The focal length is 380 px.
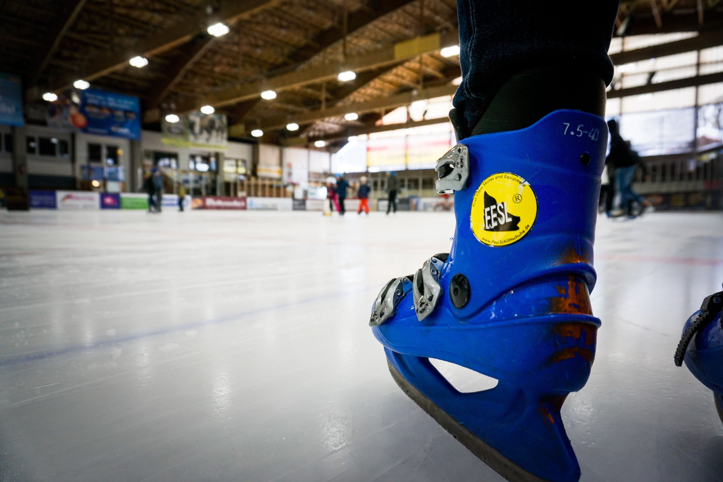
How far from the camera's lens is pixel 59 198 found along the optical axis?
12.1 metres

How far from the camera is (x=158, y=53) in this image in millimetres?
11156

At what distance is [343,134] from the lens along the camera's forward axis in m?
21.4

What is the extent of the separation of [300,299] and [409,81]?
56.1 feet

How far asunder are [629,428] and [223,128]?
17.3 meters

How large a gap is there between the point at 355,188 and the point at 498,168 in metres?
22.0

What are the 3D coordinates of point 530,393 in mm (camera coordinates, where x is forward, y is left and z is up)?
(369, -163, -147)

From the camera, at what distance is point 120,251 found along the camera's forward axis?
215cm

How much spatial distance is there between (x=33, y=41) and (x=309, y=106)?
9707mm

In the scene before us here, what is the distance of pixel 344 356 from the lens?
68cm

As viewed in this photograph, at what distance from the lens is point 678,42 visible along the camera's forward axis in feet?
31.3

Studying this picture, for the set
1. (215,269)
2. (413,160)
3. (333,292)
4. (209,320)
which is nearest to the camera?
(209,320)

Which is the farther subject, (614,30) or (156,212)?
(614,30)

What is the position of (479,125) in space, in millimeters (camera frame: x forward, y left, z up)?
(473, -146, 143)

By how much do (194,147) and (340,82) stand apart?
20.8 ft

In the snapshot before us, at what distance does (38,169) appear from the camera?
13516 mm

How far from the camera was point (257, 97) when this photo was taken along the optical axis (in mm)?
15781

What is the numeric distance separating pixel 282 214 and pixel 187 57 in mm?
5660

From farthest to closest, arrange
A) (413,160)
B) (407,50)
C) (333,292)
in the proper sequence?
(413,160) → (407,50) → (333,292)

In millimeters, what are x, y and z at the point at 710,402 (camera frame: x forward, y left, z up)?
(508, -464, -215)

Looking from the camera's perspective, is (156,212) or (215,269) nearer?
(215,269)

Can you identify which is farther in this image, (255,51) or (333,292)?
(255,51)

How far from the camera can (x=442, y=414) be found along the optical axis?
46 cm
